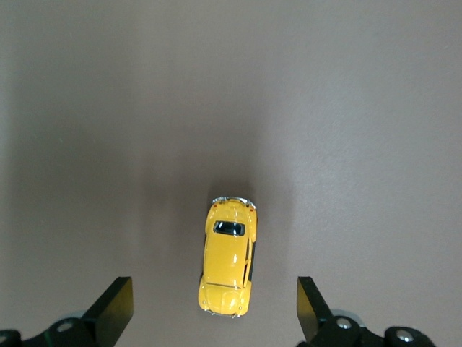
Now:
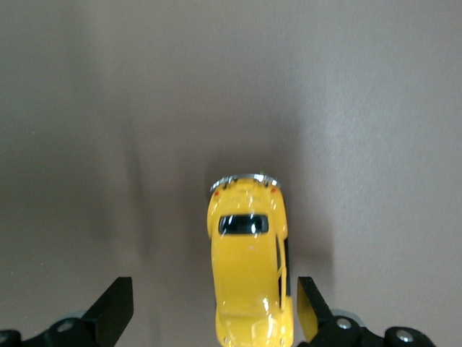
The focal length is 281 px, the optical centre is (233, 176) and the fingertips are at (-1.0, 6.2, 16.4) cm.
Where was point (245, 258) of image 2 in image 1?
[226, 250]
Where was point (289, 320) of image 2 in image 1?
[247, 295]
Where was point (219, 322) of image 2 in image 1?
[201, 290]
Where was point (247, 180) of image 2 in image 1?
[236, 200]
